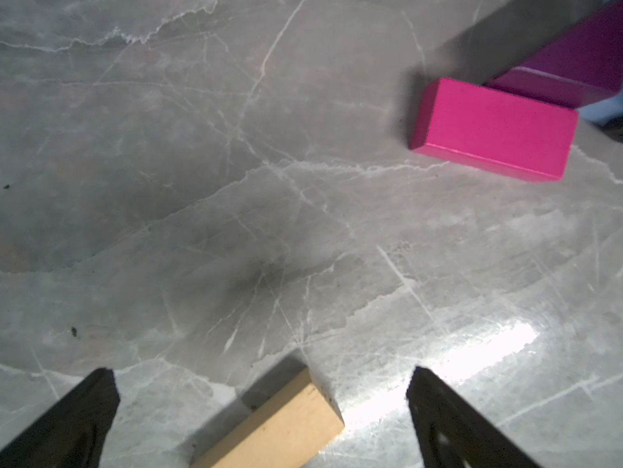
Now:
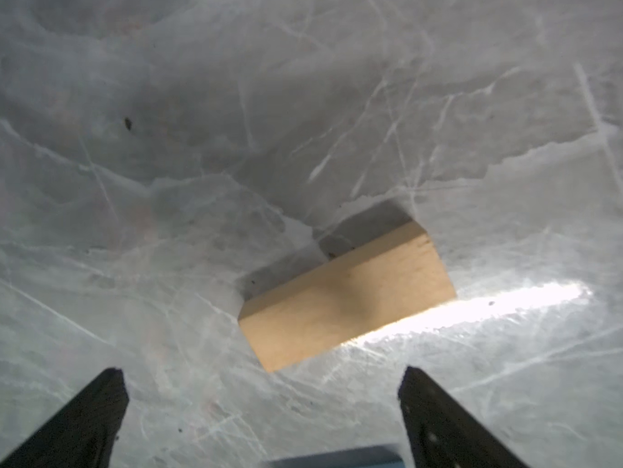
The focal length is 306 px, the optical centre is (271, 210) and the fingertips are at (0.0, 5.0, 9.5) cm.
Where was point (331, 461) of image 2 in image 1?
out of view
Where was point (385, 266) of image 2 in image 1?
[288, 415]
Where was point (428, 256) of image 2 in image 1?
[317, 400]
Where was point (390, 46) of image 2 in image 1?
[261, 250]
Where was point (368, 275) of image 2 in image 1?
[278, 425]
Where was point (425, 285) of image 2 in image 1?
[321, 423]
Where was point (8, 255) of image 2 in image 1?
out of view
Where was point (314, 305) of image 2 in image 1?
[244, 460]
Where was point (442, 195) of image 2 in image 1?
[322, 343]
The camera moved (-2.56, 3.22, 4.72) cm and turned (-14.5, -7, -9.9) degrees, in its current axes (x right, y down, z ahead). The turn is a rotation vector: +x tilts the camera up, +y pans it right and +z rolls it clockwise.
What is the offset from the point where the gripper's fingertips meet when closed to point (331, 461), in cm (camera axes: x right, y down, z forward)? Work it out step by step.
Match in image 1: out of view, so can't triangulate
Estimated depth ≈ 14.4 cm
Right of the camera ≈ 2.9 cm
Down from the camera ≈ 11.1 cm
From the fingertips = (right, down, depth) − fingertips = (2.9, 11.1, 14.4) − (0.0, 5.0, 9.5) = (2.9, 6.1, 4.9) cm
Between the fingers? no
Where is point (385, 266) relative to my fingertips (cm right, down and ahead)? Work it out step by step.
Match in image 1: (288, 415)
Lens distortion: small
With the camera's turn undone = (288, 415) rotated by (14.5, 7, 9.9) degrees = (296, 321)
Disparity in x = 296 − 385 = -89 px
Pixels from centre = 296 − 271 = 25 px
Depth = (focal length × move right − pixels from centre × move ahead) / disparity = (306 × (-2.56) − 25 × 4.72) / (-89) = (-783.36 − 118) / (-89) = -901.36 / (-89) = 10.1 cm
Right of the camera ≈ 3.8 cm
Down from the camera ≈ 1.7 cm
From the fingertips = (right, down, depth) − fingertips = (3.8, 1.7, 10.1) − (0.0, 5.0, 9.5) = (3.8, -3.3, 0.6) cm
Between the fingers? no
